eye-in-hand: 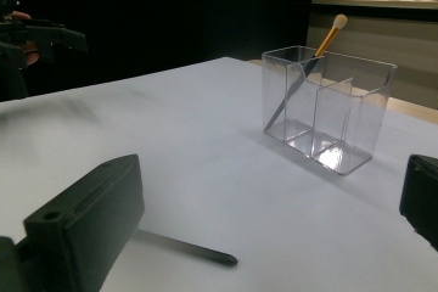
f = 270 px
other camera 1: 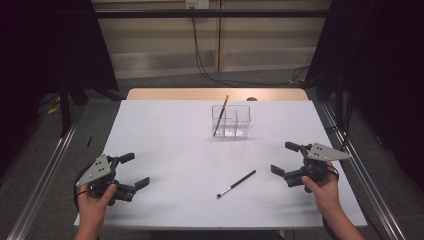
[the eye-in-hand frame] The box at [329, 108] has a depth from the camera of 0.246 meters.
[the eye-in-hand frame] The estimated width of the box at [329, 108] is 0.130 meters.
